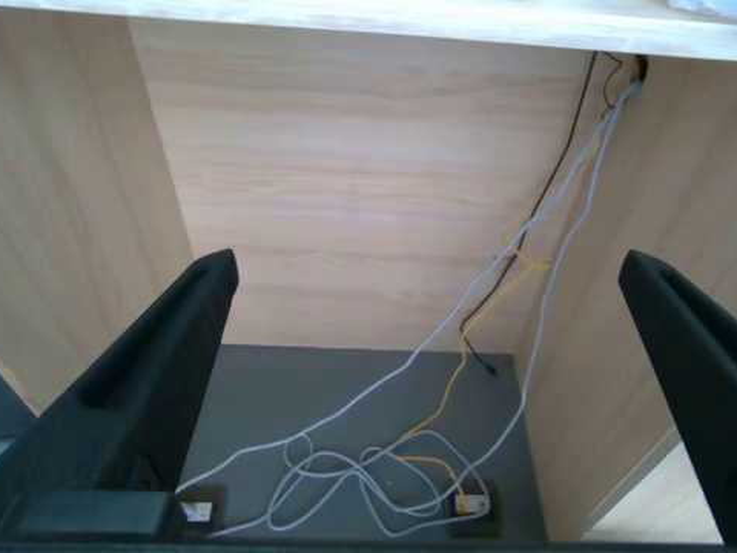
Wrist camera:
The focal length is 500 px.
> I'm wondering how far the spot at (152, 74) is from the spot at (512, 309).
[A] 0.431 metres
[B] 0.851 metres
[B]
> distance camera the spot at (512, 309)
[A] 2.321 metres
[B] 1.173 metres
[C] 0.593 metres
[B]
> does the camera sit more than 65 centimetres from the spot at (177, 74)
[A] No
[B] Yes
[B]
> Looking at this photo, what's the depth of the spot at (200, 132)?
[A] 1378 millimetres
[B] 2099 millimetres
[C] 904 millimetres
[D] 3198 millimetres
[C]
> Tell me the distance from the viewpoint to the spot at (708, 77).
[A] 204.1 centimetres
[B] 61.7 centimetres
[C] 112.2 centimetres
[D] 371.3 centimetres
[B]
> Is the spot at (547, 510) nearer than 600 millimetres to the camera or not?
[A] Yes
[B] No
[B]
